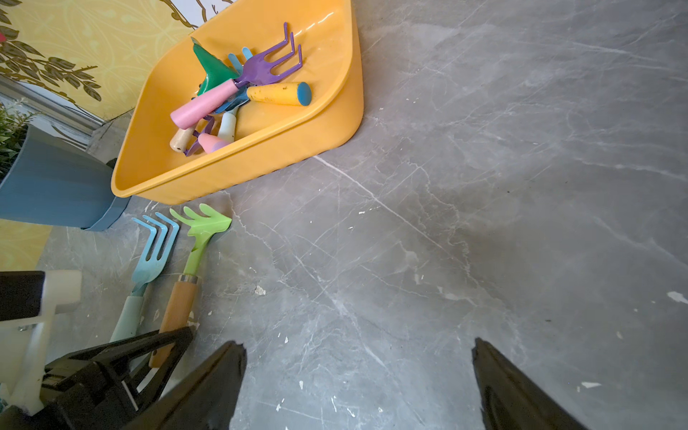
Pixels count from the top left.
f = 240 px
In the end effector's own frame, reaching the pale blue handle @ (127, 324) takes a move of 0.278 m left, 0.160 m down and 0.148 m forward.
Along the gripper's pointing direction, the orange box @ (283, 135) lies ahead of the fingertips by 0.169 m.
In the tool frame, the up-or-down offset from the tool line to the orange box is 0.051 m up.
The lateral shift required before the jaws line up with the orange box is 0.063 m left.
